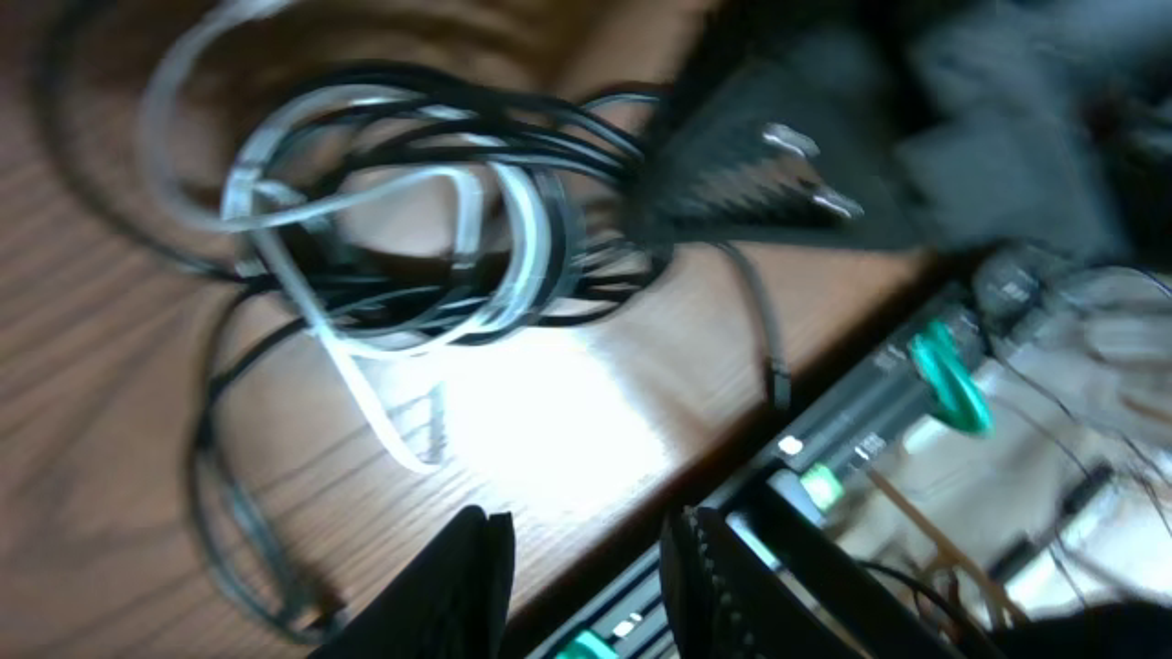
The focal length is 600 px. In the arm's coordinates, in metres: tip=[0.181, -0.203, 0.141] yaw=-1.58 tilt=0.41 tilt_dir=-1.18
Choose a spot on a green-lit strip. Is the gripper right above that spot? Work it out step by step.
Green-lit strip: at (951, 381)
Spot straight below the gripper: (443, 311)
Gap right in the picture ≈ 0.251 m
Gap up in the picture ≈ -0.054 m
Picture right, in the arm's axes = (cos(yaw), sin(yaw)) = (cos(-1.58), sin(-1.58)) = (-0.009, -1.000)
Picture up, in the arm's axes = (-sin(yaw), cos(yaw)) = (1.000, -0.009)
Move = gap right · picture right + gap up · picture up = 0.251 · (-0.009, -1.000) + (-0.054) · (1.000, -0.009) = (-0.056, -0.251) m
Target = tip + move = (0.181, -0.203) + (-0.056, -0.251) = (0.125, -0.454) m
Length of the move = √((-0.056)² + (-0.251)²) = 0.257 m
Lined up (within 0.02 m)? 0.257 ≥ 0.02, so no
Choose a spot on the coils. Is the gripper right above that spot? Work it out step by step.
Coils: at (394, 238)
Spot straight below the gripper: (443, 311)
Gap right in the picture ≈ -0.014 m
Gap up in the picture ≈ 0.027 m
Picture right, in the arm's axes = (cos(yaw), sin(yaw)) = (cos(-1.58), sin(-1.58)) = (-0.009, -1.000)
Picture up, in the arm's axes = (-sin(yaw), cos(yaw)) = (1.000, -0.009)
Move = gap right · picture right + gap up · picture up = -0.014 · (-0.009, -1.000) + 0.027 · (1.000, -0.009) = (0.027, 0.014) m
Target = tip + move = (0.181, -0.203) + (0.027, 0.014) = (0.208, -0.189) m
Length of the move = √(0.027² + 0.014²) = 0.030 m
Lined up (within 0.02 m)? 0.030 ≥ 0.02, so no
